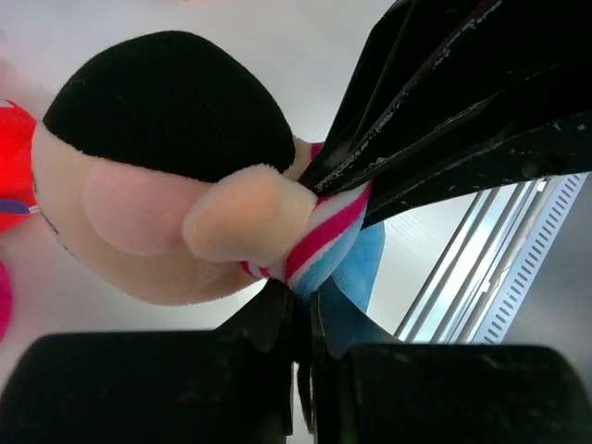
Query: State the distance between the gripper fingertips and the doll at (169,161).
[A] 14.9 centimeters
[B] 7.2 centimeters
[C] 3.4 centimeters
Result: B
